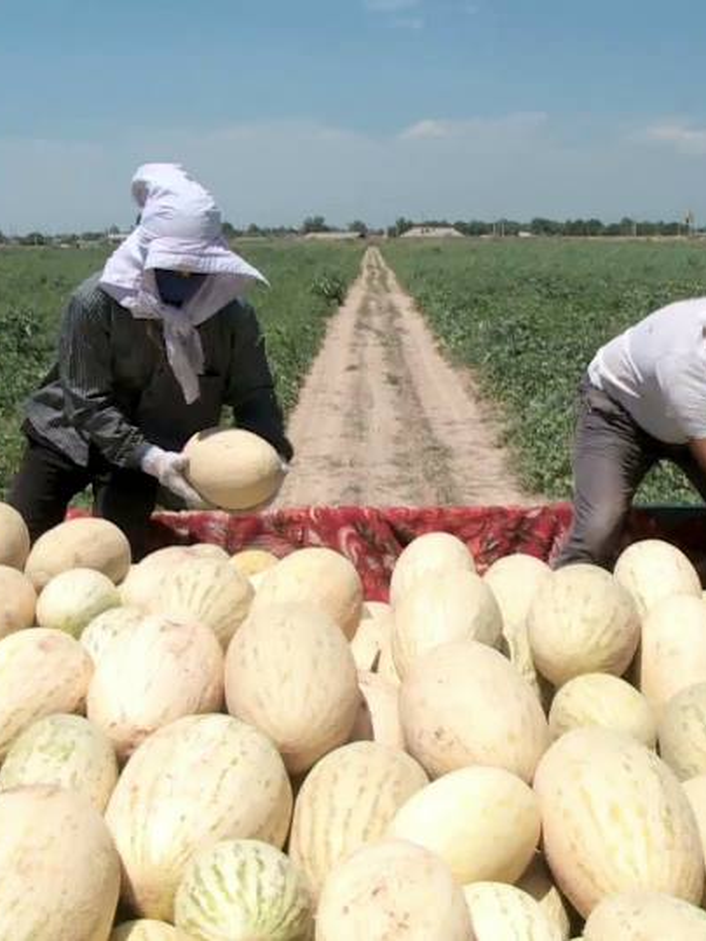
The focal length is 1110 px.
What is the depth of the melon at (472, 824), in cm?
204.7
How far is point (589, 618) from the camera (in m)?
2.828
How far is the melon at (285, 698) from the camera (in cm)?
242.4
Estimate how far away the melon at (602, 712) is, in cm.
262.3
